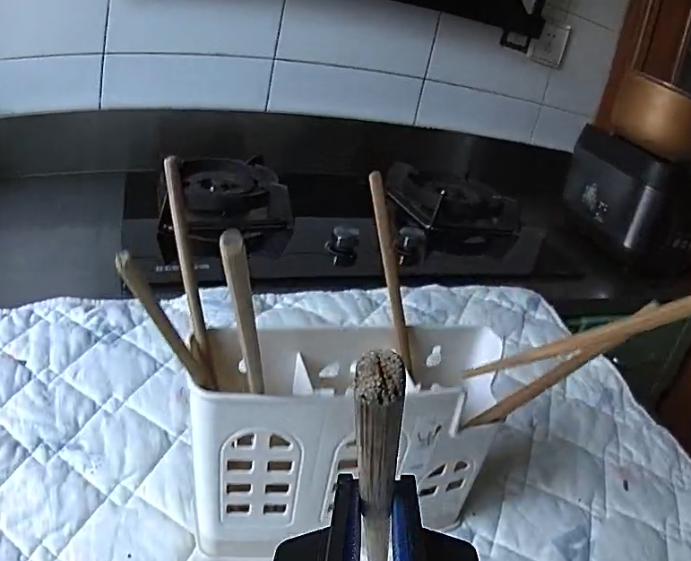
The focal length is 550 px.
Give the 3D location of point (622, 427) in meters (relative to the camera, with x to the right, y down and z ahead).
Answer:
(0.293, 0.149, 0.519)

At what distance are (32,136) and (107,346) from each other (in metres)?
0.637

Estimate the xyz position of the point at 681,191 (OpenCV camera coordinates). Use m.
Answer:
(0.633, -0.189, 0.908)

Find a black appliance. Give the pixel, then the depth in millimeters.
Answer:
(634, 212), 952 millimeters

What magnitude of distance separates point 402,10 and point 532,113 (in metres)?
0.433

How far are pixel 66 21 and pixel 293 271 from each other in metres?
0.658

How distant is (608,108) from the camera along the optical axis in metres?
1.291

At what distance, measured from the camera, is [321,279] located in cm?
74.3

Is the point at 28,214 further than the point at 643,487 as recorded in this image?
Yes

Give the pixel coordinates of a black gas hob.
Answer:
(347, 221)

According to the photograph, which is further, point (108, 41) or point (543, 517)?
point (108, 41)

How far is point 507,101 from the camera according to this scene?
4.058 ft

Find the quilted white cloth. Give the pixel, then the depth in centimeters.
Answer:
[33, 544], 30.2 centimeters

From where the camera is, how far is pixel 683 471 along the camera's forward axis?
0.466m

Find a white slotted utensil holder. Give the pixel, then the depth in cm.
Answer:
(338, 454), 29.3 cm

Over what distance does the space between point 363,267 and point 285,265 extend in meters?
0.114

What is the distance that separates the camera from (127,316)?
21.59 inches

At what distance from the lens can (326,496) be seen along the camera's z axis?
309 millimetres

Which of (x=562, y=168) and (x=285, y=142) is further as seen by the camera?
(x=562, y=168)

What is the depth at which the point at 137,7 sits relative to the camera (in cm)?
88.4

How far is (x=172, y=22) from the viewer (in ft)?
3.029
